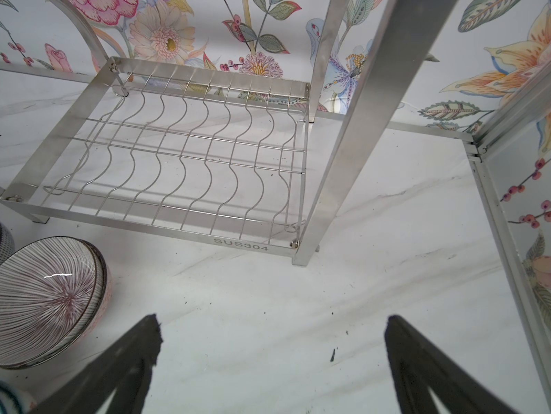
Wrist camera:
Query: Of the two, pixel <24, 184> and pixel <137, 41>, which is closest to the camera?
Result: pixel <24, 184>
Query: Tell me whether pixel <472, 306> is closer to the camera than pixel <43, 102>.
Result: yes
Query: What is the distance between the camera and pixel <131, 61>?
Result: about 0.407 metres
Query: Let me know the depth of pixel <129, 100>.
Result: about 0.444 metres
